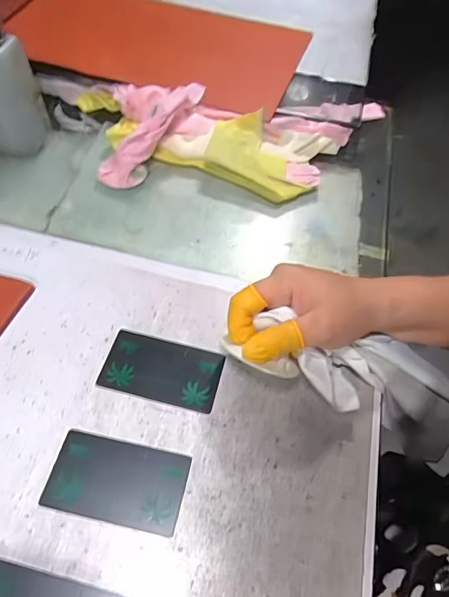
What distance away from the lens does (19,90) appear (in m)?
0.422

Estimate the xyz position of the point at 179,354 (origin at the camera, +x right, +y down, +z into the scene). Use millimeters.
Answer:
(-34, 43, 332)

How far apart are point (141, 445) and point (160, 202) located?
240 mm

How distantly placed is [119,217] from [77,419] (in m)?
0.203

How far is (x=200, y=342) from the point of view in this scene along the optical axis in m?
0.338

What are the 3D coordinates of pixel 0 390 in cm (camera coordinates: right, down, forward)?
(-16.0, 6.6, 31.0)

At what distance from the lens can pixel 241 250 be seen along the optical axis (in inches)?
15.73

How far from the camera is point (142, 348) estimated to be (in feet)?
1.093

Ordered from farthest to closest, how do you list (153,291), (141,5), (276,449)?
(141,5) → (153,291) → (276,449)

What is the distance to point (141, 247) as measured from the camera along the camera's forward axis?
396mm

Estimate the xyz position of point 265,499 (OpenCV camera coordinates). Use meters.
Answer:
(0.026, 0.128, 0.276)

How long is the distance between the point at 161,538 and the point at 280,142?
39.2cm

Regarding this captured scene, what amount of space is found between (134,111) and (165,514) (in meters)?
0.422

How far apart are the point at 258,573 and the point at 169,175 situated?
1.192 ft

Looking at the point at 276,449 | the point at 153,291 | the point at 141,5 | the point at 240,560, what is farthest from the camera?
the point at 141,5

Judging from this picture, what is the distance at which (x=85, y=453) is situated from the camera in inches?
11.33

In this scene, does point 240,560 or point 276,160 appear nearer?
point 240,560

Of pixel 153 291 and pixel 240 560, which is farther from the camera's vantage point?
pixel 153 291

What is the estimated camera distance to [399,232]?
155.0cm

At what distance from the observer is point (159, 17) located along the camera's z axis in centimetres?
61.6

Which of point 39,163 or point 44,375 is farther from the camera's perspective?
point 39,163

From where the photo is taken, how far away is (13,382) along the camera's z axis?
12.36 inches

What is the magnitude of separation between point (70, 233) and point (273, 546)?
311mm
